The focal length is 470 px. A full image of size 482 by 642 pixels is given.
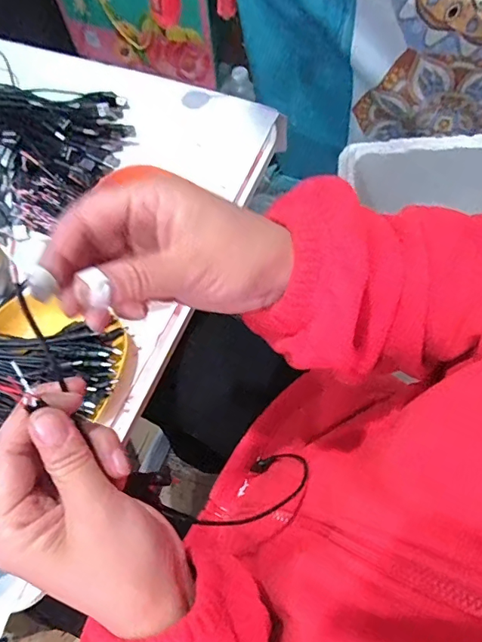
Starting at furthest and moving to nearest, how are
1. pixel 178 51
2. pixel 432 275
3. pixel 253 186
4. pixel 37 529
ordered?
pixel 178 51 > pixel 253 186 > pixel 432 275 > pixel 37 529

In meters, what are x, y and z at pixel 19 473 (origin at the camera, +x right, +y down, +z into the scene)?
(-0.101, 0.071, 0.209)

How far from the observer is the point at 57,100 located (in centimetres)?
60.2

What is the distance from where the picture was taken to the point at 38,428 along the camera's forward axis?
212 mm

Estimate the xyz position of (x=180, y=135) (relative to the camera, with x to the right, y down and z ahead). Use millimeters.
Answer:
(-71, -213, 613)

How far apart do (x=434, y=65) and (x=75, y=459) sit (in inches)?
29.84

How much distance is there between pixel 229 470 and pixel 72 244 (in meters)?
0.299

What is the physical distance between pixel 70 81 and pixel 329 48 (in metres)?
0.383

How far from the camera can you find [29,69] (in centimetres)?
65.5

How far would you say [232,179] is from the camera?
2.008 feet

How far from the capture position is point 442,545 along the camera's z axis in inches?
8.44

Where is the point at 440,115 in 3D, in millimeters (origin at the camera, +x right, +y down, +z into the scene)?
(316, -313, 796)

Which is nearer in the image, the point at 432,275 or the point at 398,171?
the point at 432,275

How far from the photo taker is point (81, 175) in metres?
0.527

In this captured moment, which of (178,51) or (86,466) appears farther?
(178,51)

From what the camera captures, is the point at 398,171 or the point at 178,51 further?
the point at 178,51

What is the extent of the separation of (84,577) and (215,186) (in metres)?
0.497

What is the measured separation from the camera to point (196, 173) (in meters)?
0.613

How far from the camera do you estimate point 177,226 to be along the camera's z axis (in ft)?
0.830

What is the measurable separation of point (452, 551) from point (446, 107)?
2.519ft

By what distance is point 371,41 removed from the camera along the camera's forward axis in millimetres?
740

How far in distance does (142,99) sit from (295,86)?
1.096 feet

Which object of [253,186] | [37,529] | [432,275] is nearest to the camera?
[37,529]
